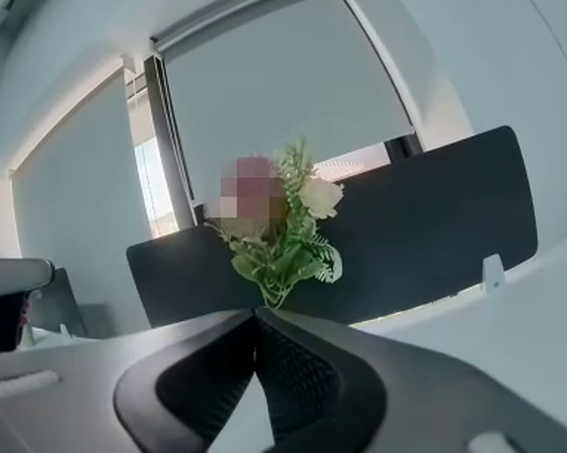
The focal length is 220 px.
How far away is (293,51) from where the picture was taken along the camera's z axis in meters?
0.549

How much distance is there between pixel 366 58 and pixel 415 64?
0.172m

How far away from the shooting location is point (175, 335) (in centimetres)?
7.1

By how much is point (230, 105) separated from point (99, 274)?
79.0 centimetres

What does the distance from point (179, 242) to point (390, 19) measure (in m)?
0.708

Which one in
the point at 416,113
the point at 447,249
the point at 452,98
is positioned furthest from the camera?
the point at 416,113

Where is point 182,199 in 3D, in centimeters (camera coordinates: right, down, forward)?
(-34.4, -9.0, 71.4)

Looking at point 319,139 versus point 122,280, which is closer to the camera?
point 319,139

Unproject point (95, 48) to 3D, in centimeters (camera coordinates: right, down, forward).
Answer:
(-67.6, -63.2, 49.0)

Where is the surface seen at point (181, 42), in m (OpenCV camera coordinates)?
(-0.359, -0.656, 0.591)

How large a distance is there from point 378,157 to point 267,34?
527 mm

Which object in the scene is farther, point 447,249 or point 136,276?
point 136,276

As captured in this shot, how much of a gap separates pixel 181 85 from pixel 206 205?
425mm

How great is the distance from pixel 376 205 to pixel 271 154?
1.215ft

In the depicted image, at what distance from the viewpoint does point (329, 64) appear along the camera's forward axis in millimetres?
541

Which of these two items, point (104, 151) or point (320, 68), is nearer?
point (320, 68)

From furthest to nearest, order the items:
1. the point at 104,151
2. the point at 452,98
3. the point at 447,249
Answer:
1. the point at 104,151
2. the point at 452,98
3. the point at 447,249

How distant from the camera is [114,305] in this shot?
703mm

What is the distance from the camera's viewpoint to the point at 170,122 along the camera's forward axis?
2.249ft

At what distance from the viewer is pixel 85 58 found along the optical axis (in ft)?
1.656

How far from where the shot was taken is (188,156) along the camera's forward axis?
2.100 feet

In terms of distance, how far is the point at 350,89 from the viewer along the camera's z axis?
544 millimetres

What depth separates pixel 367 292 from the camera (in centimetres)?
33.9
